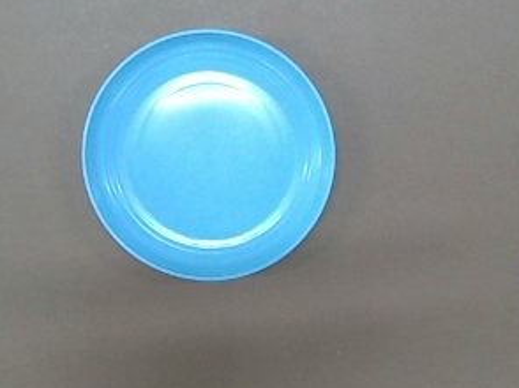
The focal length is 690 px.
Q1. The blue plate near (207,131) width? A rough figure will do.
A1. 20 cm

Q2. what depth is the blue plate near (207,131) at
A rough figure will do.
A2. 55 cm

